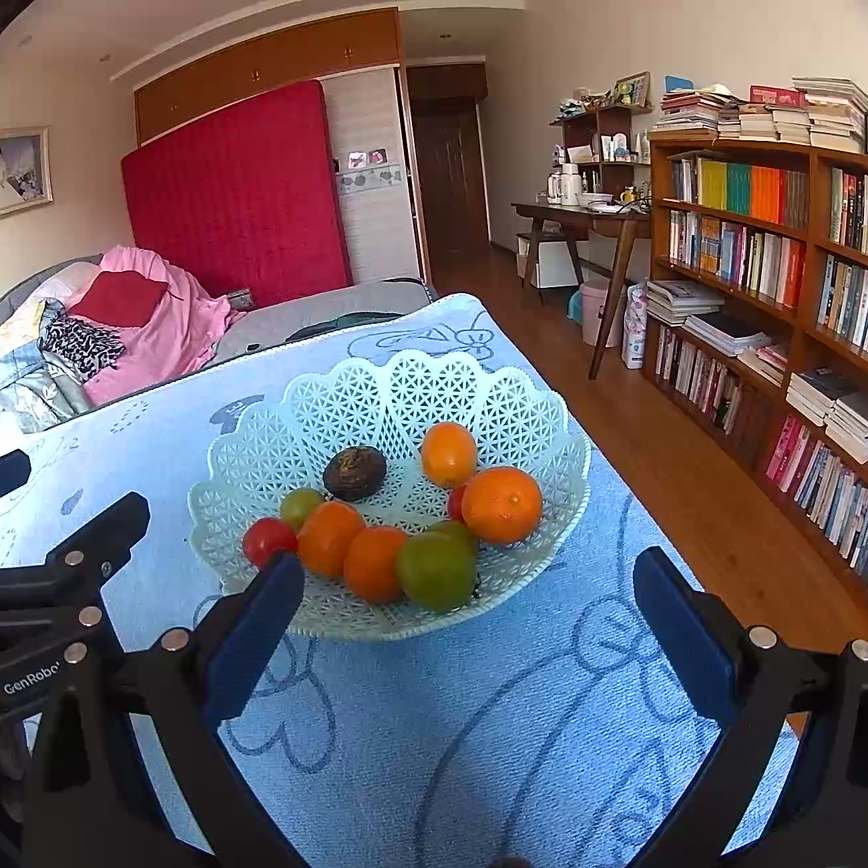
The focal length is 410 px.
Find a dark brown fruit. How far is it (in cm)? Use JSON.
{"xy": [356, 474], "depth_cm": 23.9}
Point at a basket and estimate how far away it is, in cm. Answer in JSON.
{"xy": [282, 447], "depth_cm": 25.7}
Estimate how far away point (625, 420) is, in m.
1.526
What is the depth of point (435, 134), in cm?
416.9
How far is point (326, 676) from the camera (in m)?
0.159
